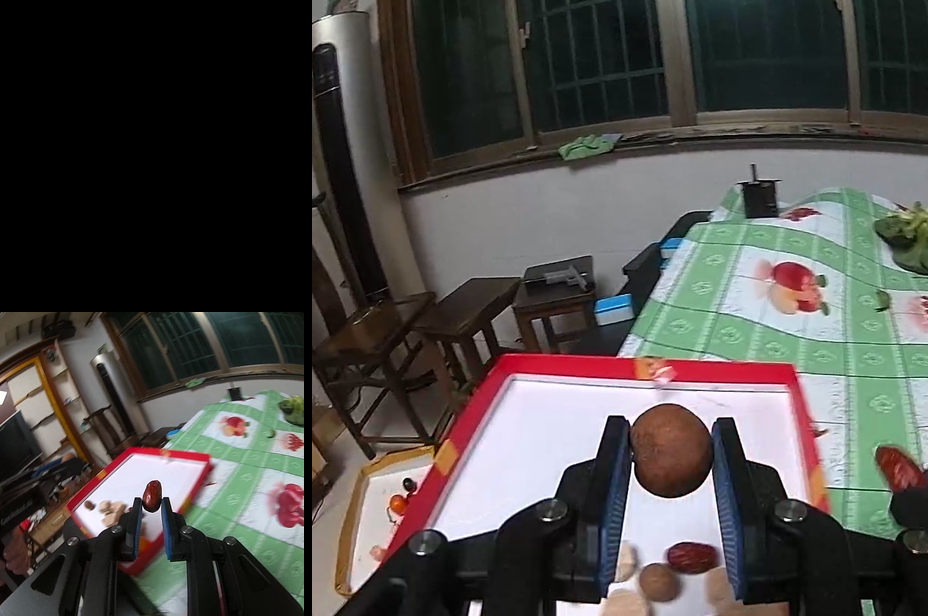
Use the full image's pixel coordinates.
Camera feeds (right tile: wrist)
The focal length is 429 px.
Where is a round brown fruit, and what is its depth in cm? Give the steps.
Location: (672, 449)
Edge pixels: (669, 403), (675, 497)
Apparent span = √((675 − 669)² + (497 − 403)²) = 94 px
True span ≈ 2.6 cm
Distance = focal length × true span ÷ apparent span = 429 × 2.6 ÷ 94 = 11.9 cm
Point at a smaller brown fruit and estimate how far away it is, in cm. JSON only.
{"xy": [658, 581], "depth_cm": 19.9}
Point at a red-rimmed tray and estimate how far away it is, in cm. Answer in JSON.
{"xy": [717, 374], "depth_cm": 35.3}
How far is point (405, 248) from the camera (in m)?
1.598
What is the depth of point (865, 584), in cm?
6.4
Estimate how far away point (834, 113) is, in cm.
134.3
